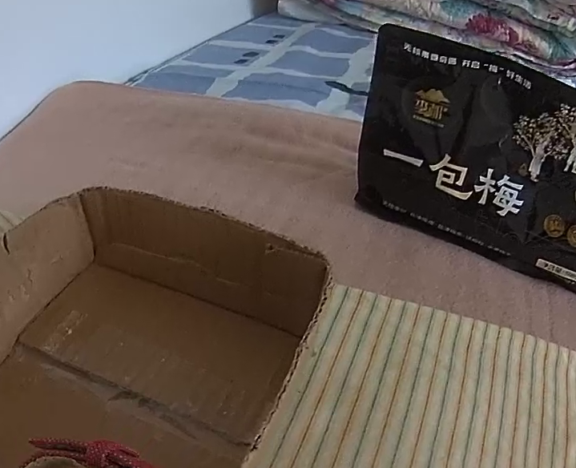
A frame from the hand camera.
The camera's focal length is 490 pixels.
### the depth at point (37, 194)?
15.4 inches

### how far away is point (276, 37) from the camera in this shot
36.4 inches

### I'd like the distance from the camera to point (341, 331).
11.4 inches

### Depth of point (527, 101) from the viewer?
12.8 inches

